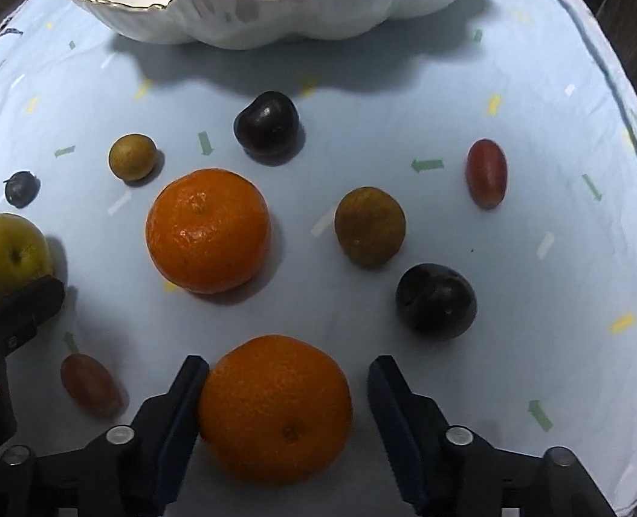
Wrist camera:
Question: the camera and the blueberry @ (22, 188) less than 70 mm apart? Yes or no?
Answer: no

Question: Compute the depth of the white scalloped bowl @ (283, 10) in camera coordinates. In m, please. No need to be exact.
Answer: about 0.13 m

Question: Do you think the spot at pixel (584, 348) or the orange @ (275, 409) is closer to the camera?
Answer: the orange @ (275, 409)

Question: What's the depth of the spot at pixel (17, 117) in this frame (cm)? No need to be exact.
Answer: about 18 cm

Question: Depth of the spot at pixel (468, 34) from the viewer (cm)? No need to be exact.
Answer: about 19 cm

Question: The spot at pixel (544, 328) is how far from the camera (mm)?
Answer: about 127 mm

